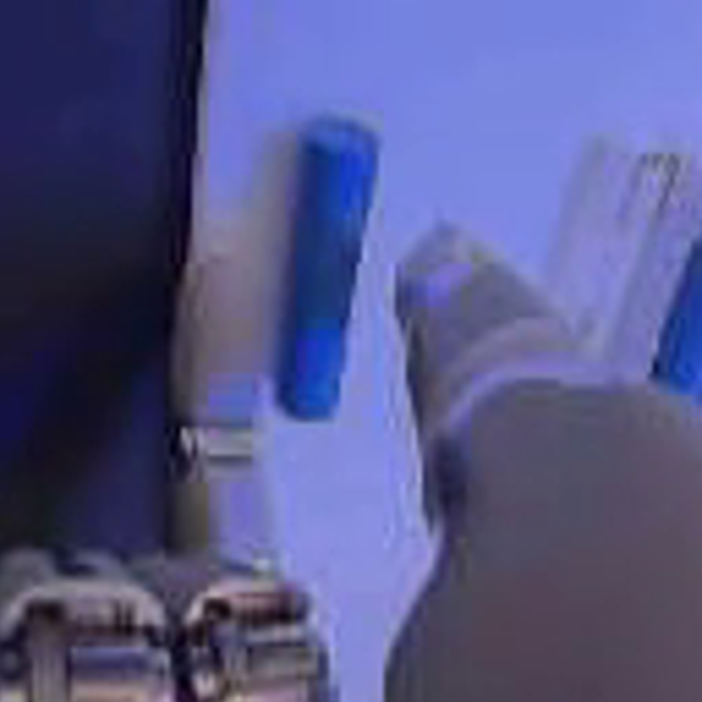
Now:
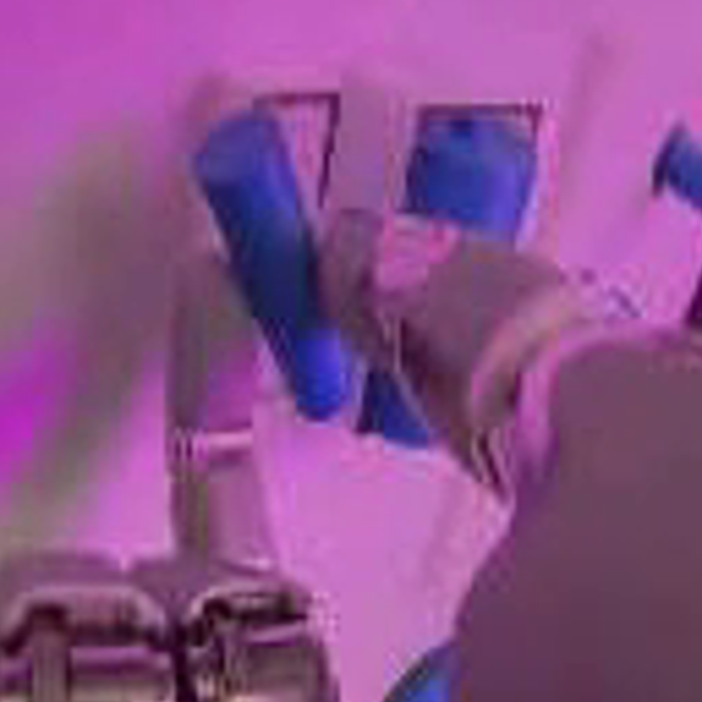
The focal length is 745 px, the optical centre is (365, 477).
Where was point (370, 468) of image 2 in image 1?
hidden
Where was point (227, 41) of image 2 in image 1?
[611, 108]
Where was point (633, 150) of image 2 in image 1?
out of view
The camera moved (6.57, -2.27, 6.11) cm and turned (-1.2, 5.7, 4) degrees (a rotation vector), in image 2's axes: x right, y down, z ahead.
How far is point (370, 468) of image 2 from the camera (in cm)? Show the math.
Match in image 1: hidden, so can't triangulate
Depth ≈ 22.2 cm
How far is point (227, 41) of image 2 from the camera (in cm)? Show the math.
Match in image 1: (611, 108)
Lens distortion: too large to triangulate
Depth ≈ 12.4 cm
